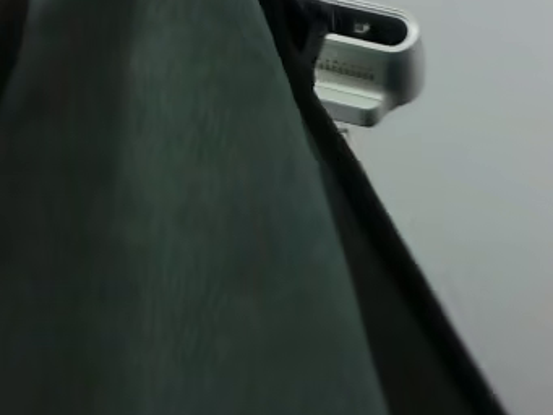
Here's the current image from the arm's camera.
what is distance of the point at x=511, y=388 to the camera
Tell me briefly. 85.6 centimetres.
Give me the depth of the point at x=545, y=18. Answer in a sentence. Its depth is about 89.4 centimetres.
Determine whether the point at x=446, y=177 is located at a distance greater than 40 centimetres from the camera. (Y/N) Y.
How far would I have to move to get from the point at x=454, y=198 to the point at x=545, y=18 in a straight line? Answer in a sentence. The distance is about 18.8 centimetres.
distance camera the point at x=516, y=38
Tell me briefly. About 89.0 centimetres.
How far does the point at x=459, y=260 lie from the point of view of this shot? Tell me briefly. Estimated at 86.6 centimetres.
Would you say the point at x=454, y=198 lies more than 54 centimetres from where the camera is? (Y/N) Y.
